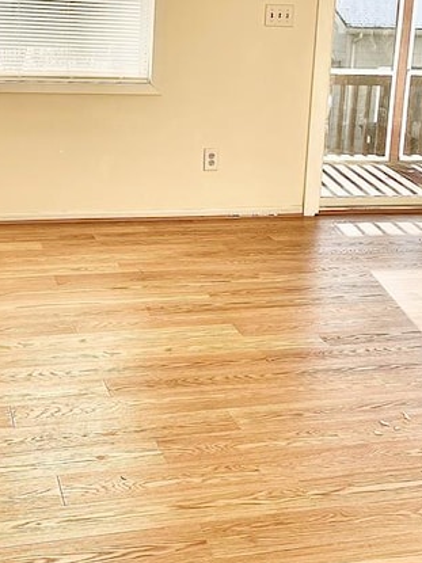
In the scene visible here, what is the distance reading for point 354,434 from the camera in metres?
2.45

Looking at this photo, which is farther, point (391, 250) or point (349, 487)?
point (391, 250)

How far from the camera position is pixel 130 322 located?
10.2 feet

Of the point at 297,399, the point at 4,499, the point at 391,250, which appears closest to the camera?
the point at 4,499

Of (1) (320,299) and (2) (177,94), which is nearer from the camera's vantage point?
(1) (320,299)

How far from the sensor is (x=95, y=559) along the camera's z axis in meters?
1.85

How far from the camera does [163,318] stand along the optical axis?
3.17 m

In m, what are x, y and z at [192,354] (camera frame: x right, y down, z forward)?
(-0.07, 0.25, 2.88)

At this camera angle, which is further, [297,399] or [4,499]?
[297,399]

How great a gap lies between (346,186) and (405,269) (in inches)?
45.2

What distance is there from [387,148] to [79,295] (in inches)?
98.0

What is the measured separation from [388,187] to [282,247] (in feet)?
4.05

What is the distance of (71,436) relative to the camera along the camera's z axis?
2.32 metres

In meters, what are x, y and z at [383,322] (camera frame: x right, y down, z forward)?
(0.67, 0.15, 3.29)

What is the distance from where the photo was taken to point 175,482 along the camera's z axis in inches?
84.8

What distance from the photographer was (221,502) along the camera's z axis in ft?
6.85

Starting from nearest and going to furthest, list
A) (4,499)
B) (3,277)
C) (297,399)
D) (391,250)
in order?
(4,499) → (297,399) → (3,277) → (391,250)

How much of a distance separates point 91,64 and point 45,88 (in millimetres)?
285

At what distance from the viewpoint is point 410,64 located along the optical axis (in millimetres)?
4817

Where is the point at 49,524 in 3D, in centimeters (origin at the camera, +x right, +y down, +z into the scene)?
(-38, 56, 195)

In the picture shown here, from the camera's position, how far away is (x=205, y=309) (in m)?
3.29

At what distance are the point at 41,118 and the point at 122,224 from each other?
28.3 inches

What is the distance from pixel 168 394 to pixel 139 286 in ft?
3.13
